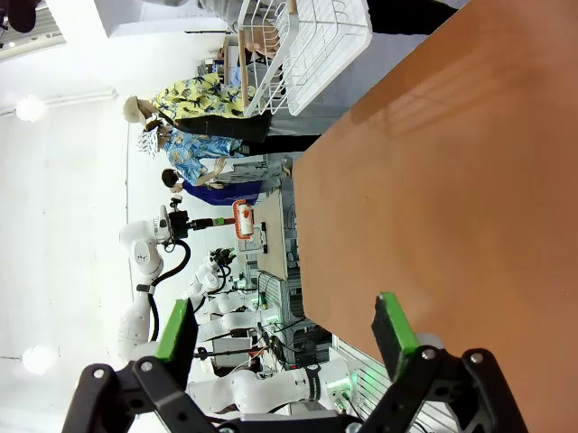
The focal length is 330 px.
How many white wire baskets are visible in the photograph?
One.
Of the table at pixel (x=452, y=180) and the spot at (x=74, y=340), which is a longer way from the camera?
The spot at (x=74, y=340).
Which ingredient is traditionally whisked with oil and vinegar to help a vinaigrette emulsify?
Mustard.
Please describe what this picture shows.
The picture, which is turned on its side, shows a brown tabletop in front of a gripper, with a white wire basket, several people and white robotic arms in a bright room behind it.
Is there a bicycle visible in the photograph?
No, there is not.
